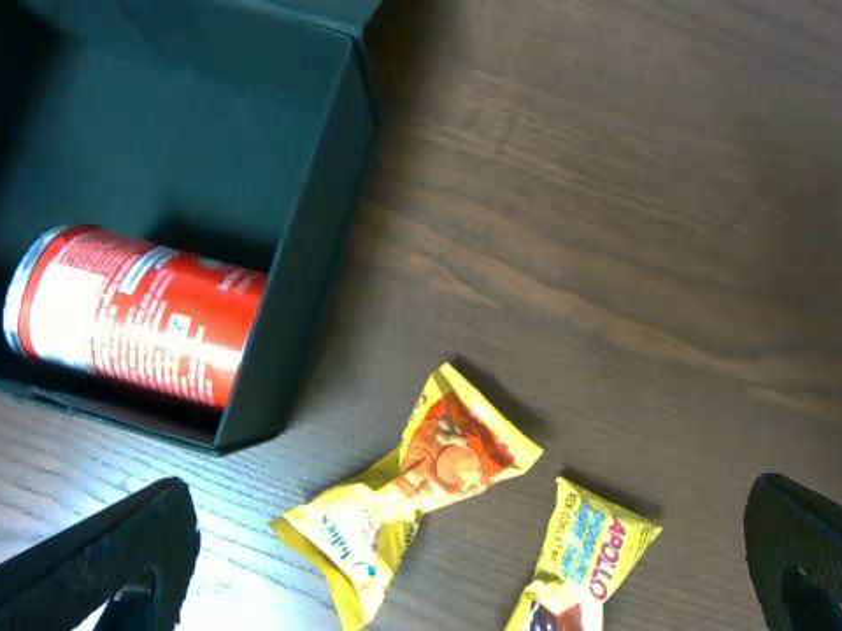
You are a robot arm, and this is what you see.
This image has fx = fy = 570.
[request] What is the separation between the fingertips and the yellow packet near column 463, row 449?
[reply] roughly 17 centimetres
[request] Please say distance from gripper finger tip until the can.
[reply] roughly 19 centimetres
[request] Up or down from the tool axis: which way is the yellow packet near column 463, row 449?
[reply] down
